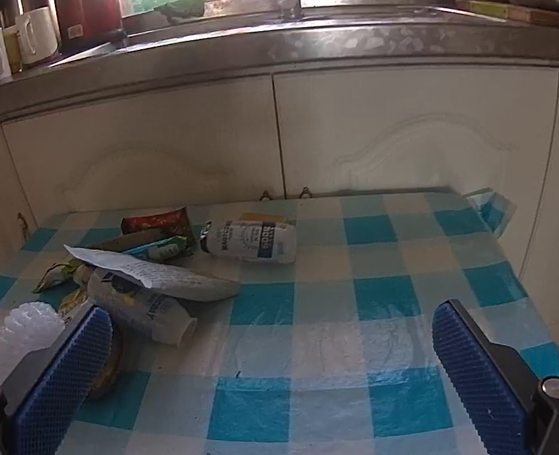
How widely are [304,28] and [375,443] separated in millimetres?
391

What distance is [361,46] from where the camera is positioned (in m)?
0.400

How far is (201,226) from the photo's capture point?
48.0cm

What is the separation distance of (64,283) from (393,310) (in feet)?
1.128

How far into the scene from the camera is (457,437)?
218 mm

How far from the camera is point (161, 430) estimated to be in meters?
0.247

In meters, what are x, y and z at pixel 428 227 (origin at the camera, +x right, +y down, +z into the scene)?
(0.169, 0.002, 0.433)

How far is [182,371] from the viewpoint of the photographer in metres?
0.295

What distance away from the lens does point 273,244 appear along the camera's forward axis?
15.01 inches

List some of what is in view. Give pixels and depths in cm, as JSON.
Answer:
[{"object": "flattened grey pouch", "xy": [169, 275], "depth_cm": 29.3}]

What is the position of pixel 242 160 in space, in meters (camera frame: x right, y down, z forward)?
(-0.048, -0.085, 0.502)

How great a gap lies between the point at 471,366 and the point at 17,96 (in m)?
0.557

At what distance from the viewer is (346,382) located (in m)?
0.274

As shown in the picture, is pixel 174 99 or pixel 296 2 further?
pixel 296 2

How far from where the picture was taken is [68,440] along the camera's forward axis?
234 mm

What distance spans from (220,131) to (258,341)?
0.272 m

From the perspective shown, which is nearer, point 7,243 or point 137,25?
point 7,243

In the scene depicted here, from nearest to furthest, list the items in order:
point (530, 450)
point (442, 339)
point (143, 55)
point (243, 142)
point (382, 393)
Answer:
point (530, 450) → point (442, 339) → point (382, 393) → point (143, 55) → point (243, 142)
